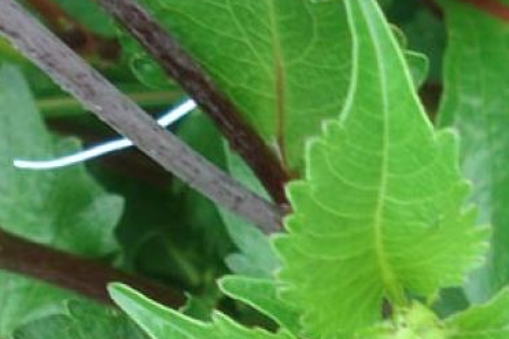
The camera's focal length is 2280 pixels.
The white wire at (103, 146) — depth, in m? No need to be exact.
0.39 meters
